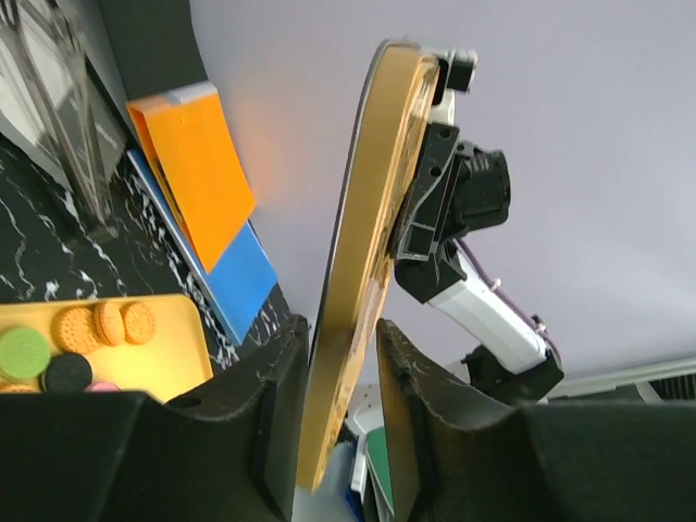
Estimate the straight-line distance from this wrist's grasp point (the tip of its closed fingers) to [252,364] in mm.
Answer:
60

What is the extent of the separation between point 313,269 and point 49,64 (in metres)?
0.591

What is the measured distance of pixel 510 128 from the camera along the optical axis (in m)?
0.764

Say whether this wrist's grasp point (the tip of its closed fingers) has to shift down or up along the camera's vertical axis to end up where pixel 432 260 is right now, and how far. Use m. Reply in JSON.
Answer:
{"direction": "up", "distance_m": 0.024}

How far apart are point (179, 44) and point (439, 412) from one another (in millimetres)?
805

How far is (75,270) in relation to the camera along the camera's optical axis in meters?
0.439

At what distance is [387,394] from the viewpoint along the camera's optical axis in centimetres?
11.1

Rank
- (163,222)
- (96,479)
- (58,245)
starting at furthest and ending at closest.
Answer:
(163,222)
(58,245)
(96,479)

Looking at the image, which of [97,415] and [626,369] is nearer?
[97,415]

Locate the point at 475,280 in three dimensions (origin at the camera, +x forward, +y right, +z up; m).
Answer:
(0.468, 0.139, -0.017)

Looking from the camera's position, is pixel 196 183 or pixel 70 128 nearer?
pixel 70 128

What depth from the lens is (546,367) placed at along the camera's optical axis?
1.704ft

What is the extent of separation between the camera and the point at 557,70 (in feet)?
2.355

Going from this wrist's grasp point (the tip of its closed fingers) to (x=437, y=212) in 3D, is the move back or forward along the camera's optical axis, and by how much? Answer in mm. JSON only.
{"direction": "forward", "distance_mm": 168}

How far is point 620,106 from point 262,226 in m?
0.709

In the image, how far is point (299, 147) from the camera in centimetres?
84.2

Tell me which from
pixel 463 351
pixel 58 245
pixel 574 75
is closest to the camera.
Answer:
pixel 58 245

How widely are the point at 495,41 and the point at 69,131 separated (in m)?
0.656

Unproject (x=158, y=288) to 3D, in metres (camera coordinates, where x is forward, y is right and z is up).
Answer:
(0.548, -0.249, -0.031)

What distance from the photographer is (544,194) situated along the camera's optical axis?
79.7 cm

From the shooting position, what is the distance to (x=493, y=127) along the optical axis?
76.9 centimetres

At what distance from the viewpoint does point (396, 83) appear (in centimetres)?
13.3

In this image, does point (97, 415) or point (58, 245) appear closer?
point (97, 415)

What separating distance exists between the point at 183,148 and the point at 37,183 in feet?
0.748

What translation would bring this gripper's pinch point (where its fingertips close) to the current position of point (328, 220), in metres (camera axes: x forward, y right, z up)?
(0.739, -0.041, 0.113)

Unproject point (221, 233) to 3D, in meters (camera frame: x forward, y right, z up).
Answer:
(0.700, -0.212, 0.052)

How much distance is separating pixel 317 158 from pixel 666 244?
69.1cm
